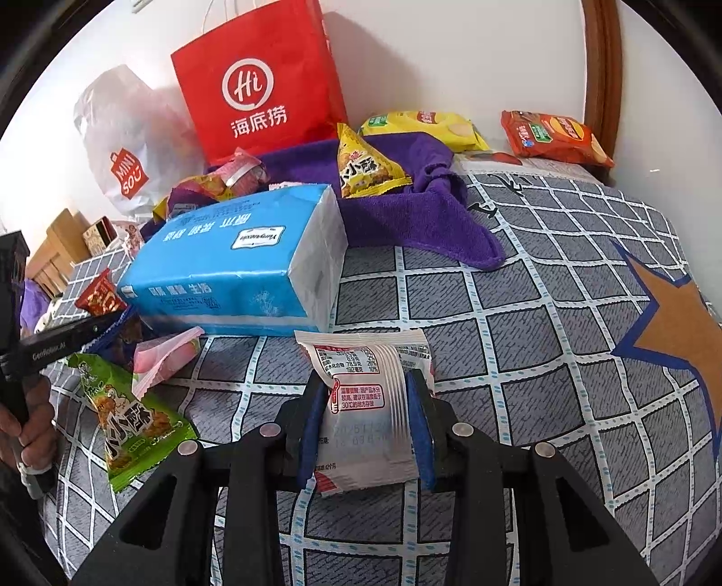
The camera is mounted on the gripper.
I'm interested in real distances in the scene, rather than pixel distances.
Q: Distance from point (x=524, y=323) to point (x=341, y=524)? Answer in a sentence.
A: In the real scene, point (x=341, y=524) and point (x=524, y=323) are separated by 13.2 centimeters, point to point.
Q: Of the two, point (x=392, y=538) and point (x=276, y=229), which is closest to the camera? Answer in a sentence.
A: Of point (x=276, y=229) and point (x=392, y=538), the one nearer the lens is point (x=392, y=538).
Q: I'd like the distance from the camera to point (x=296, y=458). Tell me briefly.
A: The camera's distance to point (x=296, y=458) comes out to 6.9 centimeters.
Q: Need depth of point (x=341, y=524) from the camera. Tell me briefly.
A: Point (x=341, y=524) lies at roughly 8.2 centimeters from the camera.
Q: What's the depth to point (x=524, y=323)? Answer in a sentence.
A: In this image, the depth of point (x=524, y=323) is roughly 13.4 centimeters.
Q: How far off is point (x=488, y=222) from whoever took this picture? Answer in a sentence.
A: Relative to the camera, point (x=488, y=222) sits at a depth of 20.1 centimeters.
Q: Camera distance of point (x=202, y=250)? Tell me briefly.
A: Point (x=202, y=250) has a depth from the camera of 13.2 centimeters.
